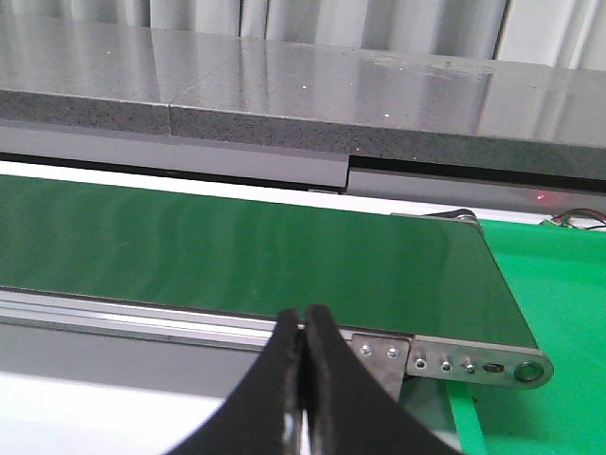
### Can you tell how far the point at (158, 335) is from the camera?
Looks like 289 millimeters.

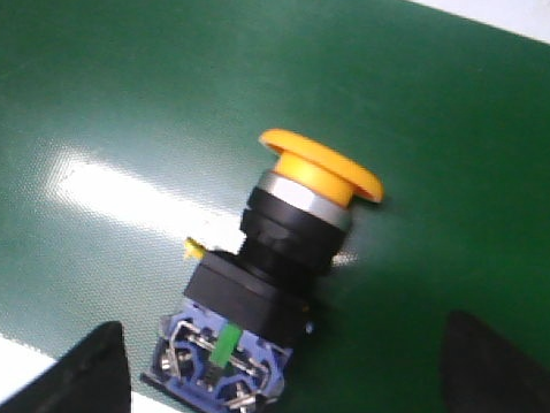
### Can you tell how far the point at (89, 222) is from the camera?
Looks like 185 millimeters.

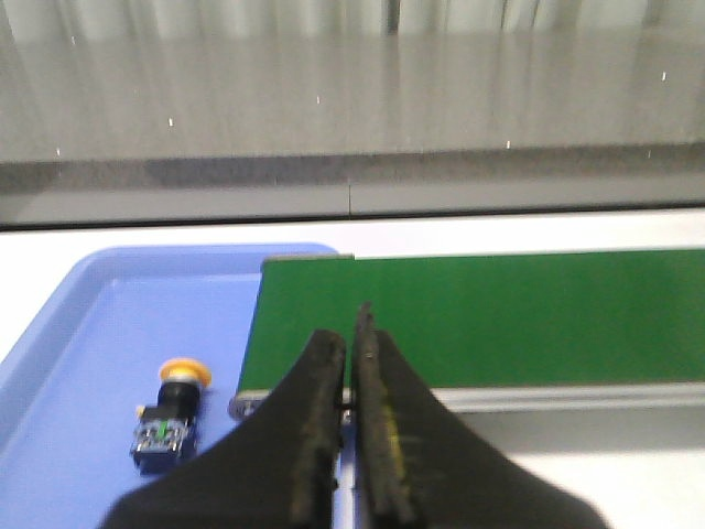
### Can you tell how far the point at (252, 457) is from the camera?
Looks like 69 millimeters.

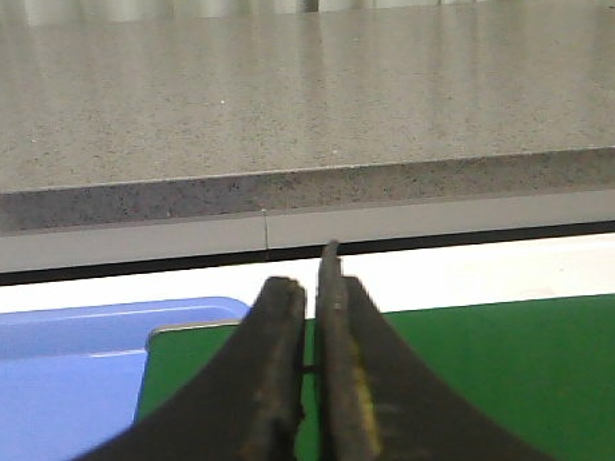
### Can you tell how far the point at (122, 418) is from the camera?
Looks like 465 millimeters.

